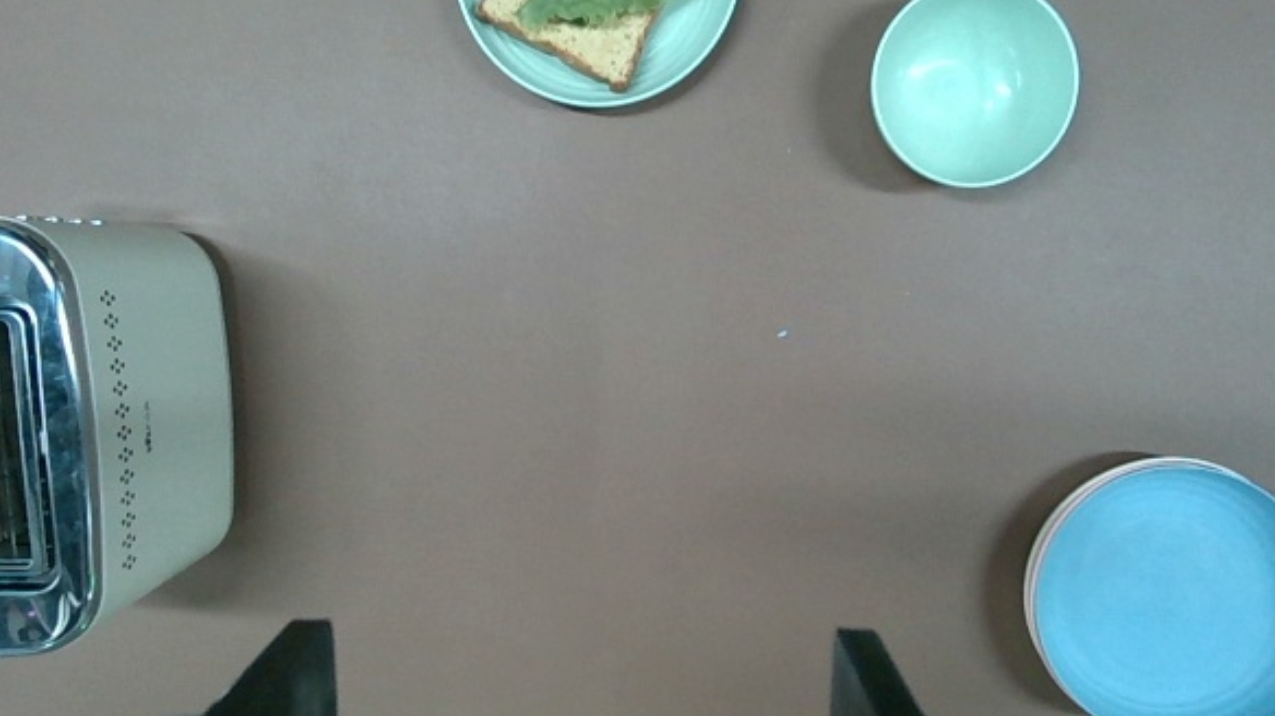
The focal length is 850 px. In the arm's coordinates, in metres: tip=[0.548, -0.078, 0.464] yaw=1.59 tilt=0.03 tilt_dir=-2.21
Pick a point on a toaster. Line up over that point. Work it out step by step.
Toaster: pixel (79, 343)
Going straight down, the gripper lands at: (640, 394)
Error right in the image ≈ -0.305 m
Error up in the image ≈ 0.053 m
Image right, in the arm's axes = (cos(yaw), sin(yaw)) = (cos(1.59), sin(1.59)) = (-0.019, 1.000)
Image up, in the arm's axes = (-sin(yaw), cos(yaw)) = (-1.000, -0.019)
Move = error right * image right + error up * image up = -0.305 * (-0.019, 1.000) + 0.053 * (-1.000, -0.019) = (-0.047, -0.306) m
Goal = tip + move = (0.548, -0.078) + (-0.047, -0.306) = (0.501, -0.384) m
Length of the move = sqrt((-0.047)^2 + (-0.306)^2) = 0.310 m
Lined up before the move (within 0.02 m)? 0.310 >= 0.02, so no
